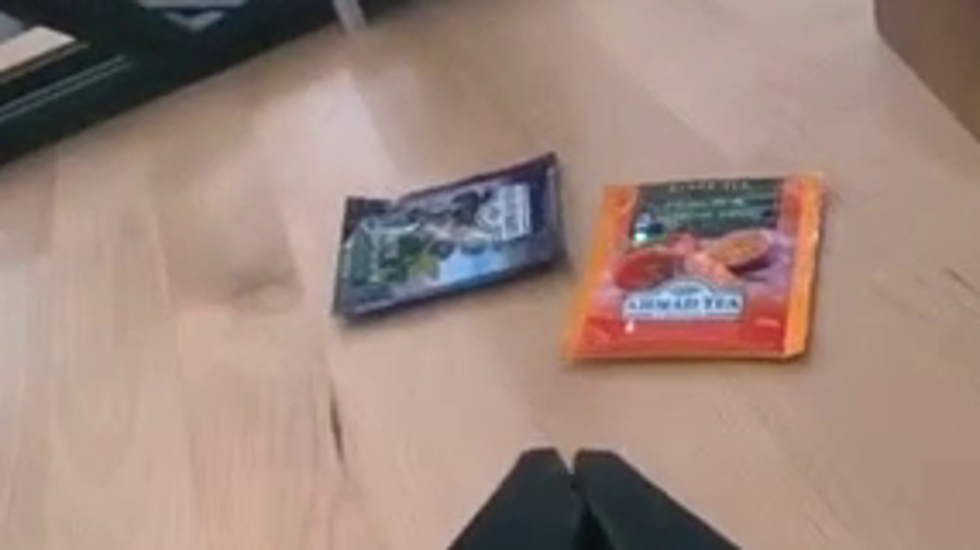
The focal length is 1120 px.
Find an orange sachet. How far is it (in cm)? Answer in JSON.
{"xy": [699, 269], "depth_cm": 31.3}
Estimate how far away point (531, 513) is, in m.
0.09
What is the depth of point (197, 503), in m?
0.31
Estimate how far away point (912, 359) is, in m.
0.27
